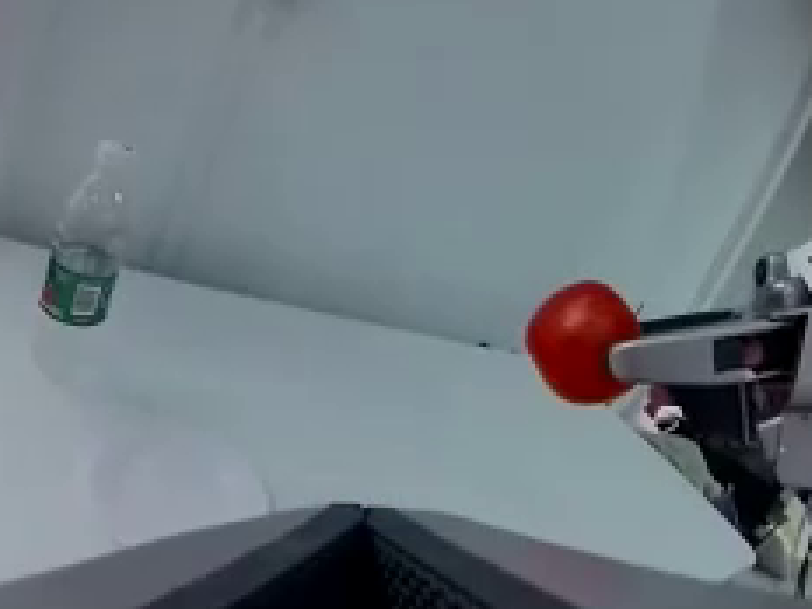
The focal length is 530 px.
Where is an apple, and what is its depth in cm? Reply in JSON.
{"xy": [579, 341], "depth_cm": 31.0}
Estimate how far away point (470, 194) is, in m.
1.029
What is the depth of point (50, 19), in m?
0.592
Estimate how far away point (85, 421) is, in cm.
42.9
